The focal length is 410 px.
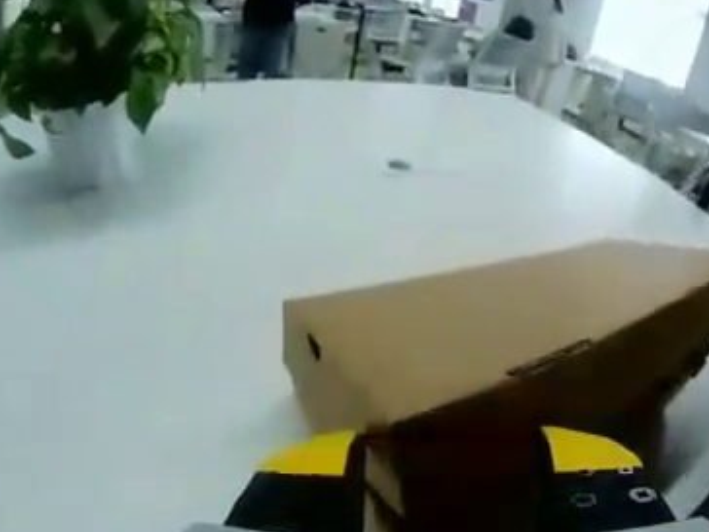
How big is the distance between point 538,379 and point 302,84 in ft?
3.430

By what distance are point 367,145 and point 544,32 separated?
315.4cm

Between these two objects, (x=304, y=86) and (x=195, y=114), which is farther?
(x=304, y=86)

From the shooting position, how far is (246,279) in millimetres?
398

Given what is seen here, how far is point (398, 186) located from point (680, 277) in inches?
17.31

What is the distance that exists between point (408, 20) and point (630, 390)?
18.095 ft

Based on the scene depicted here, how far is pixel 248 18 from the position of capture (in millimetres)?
2392

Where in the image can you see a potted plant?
(84, 61)

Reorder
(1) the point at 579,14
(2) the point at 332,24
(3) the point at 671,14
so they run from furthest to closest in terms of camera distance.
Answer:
(1) the point at 579,14, (3) the point at 671,14, (2) the point at 332,24

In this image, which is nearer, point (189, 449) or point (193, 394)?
point (189, 449)

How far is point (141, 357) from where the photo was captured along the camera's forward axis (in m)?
0.309

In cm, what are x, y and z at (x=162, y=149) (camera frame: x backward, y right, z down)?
(-62.6, -33.5, -18.8)

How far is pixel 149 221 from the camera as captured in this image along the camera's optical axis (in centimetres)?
46.3

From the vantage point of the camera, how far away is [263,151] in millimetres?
643

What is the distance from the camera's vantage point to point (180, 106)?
811 millimetres

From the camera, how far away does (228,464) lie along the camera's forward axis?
9.78 inches

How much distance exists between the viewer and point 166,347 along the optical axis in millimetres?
321

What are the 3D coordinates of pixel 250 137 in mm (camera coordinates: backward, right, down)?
(-686, -191, -220)
